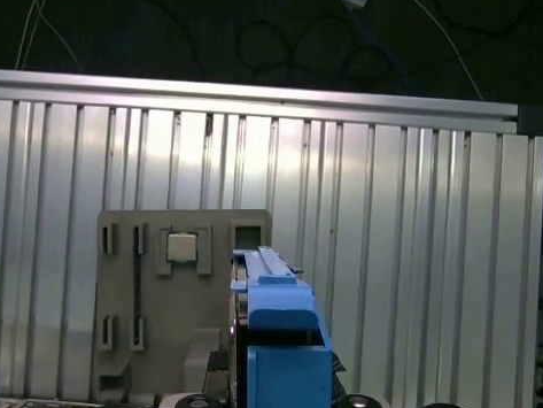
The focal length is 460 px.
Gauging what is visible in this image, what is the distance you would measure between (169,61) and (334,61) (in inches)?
20.10

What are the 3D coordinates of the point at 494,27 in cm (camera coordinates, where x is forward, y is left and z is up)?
(144.9, -69.4, 55.3)

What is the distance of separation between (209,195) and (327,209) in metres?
0.145

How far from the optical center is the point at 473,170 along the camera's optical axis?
0.577 metres

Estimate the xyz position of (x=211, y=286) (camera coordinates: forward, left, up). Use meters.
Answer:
(0.541, 0.071, -0.098)

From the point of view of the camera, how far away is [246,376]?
0.117 metres

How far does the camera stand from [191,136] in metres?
0.550

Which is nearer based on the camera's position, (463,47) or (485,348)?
(485,348)

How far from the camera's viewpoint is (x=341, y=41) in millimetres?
1416

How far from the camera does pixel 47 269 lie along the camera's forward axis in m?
0.533

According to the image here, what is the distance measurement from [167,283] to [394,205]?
0.291 metres

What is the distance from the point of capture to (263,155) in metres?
0.557

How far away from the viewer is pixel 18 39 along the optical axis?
1.352 meters

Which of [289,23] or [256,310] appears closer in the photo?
[256,310]

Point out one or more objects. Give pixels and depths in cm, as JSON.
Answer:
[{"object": "disk", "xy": [282, 369], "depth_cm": 11.4}, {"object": "grey fixture", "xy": [179, 312], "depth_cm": 53.8}, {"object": "small square chip", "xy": [181, 246], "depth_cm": 52.7}, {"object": "slatted table", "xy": [426, 261], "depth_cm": 57.0}]

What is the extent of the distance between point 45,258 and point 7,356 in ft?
0.419

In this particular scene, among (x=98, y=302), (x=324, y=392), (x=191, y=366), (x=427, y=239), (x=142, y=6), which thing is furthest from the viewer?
(x=142, y=6)

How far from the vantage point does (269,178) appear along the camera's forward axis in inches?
21.93
